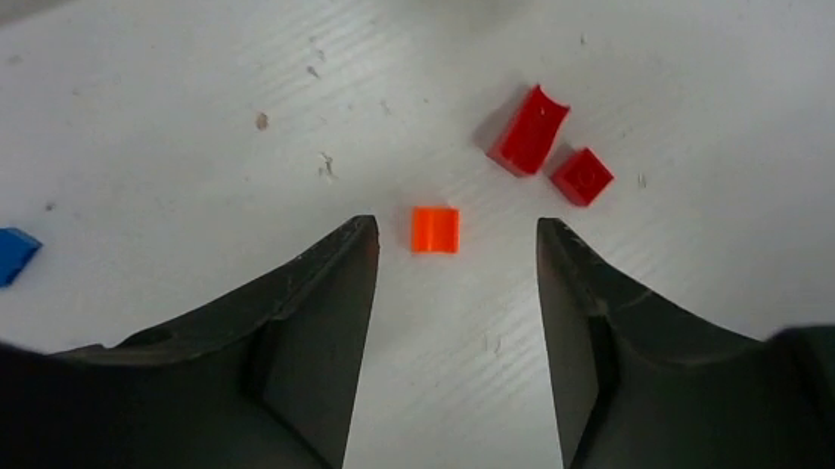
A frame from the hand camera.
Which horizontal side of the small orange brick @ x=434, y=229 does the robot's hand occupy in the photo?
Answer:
Right.
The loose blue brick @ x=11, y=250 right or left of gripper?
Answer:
Left.
